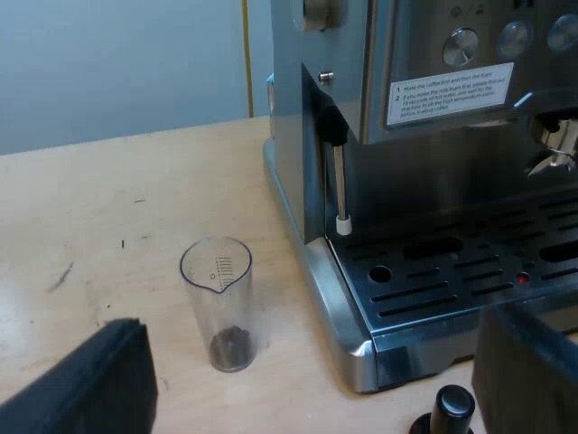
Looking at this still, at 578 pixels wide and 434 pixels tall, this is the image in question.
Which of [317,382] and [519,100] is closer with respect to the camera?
[519,100]

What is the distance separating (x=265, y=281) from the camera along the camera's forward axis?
525 mm

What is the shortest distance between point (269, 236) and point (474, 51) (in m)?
0.336

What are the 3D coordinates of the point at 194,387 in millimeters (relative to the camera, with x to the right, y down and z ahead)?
(-82, 126, 443)

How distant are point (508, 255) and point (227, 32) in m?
0.875

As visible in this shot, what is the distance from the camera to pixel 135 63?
1149mm

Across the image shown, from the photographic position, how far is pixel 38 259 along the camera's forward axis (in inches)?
21.68

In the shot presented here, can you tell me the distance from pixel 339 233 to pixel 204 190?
0.207 metres

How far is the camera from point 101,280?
1.735 ft

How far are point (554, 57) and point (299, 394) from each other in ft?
0.977

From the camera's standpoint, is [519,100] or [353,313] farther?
[353,313]

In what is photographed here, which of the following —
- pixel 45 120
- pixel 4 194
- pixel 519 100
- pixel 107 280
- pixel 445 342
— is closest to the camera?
pixel 519 100

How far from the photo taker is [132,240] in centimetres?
56.9

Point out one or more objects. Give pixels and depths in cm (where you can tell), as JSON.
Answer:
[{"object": "steam wand", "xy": [339, 181], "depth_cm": 42.8}, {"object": "espresso machine", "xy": [424, 136]}, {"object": "clear measuring glass", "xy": [217, 303]}]

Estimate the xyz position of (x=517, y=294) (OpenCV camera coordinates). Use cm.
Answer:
(17.5, 5.1, 43.8)

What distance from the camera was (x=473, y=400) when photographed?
356mm

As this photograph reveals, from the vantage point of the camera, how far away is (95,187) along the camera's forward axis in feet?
2.084

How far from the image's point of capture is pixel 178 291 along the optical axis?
0.517 meters
